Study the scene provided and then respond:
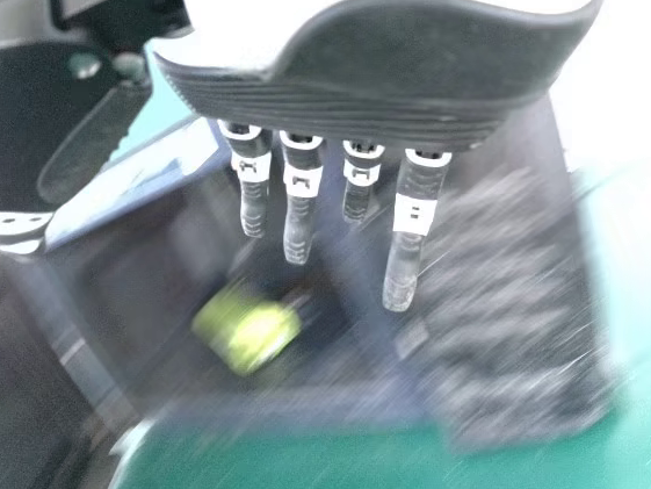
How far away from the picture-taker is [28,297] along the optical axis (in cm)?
40.0

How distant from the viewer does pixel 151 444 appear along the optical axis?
401 mm

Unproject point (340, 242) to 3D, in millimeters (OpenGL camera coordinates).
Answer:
(9, 1, -255)

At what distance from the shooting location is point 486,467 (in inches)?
10.03

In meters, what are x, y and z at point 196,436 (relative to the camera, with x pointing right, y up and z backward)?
(-0.127, -0.186, -0.390)

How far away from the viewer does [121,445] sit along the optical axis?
1.355 feet

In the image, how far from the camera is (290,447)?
0.336 m

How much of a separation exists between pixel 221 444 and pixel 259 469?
5.9 cm

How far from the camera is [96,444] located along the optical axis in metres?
0.401

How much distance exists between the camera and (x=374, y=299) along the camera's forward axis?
26.6 cm

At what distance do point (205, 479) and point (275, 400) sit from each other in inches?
3.95

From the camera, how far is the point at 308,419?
0.328 meters

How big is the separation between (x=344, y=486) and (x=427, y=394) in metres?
0.091

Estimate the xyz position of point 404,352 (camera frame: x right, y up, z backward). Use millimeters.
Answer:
(51, -71, -276)

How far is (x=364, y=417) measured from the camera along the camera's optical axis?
0.310m
